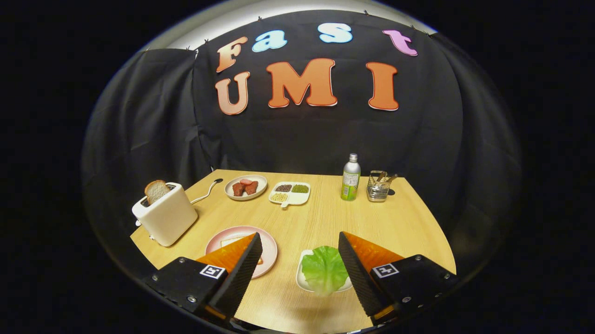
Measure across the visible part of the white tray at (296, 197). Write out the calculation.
Actual size ≈ 16.7 cm
Edge pixels: (269, 194), (309, 194)
Apparent size = 309 − 269 = 40 px
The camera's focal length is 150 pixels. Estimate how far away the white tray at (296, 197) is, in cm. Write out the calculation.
Depth = focal length × actual size / apparent size = 150 × 16.7 / 40 = 62.6 cm
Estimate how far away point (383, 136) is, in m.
0.687
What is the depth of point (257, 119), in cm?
85.1
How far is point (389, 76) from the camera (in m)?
0.526
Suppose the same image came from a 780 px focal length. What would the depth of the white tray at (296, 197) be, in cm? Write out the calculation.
Depth = focal length × actual size / apparent size = 780 × 16.7 / 40 = 325.6 cm
